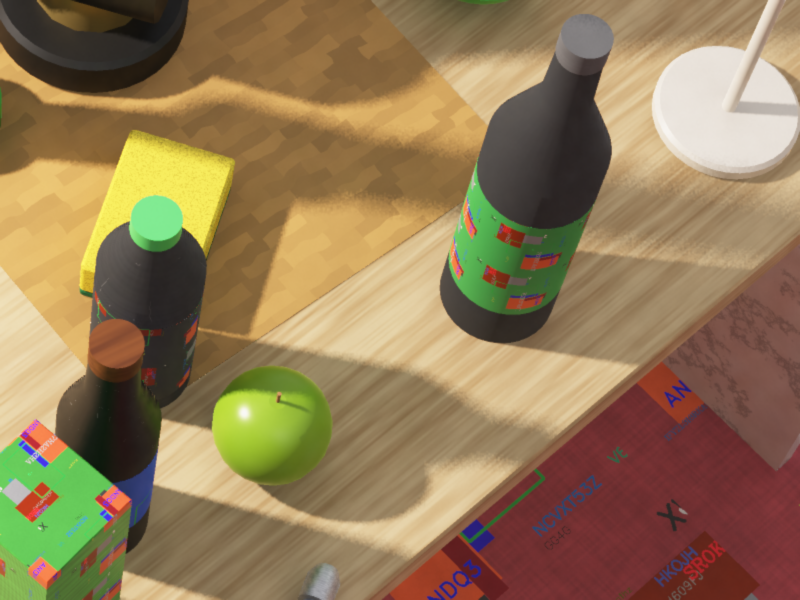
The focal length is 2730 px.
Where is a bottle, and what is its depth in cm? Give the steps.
Position in the image: (115, 418)
Opposite edges: (55, 427), (158, 440)
Apparent size = sqrt((158 - 55)**2 + (440 - 427)**2) = 104 px
Physical size ~ 5.9 cm
Depth = focal length * physical size / apparent size = 2730 * 5.9 / 104 = 154.9 cm
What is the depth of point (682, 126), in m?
1.850
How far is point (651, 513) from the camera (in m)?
2.524
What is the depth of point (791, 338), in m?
2.405
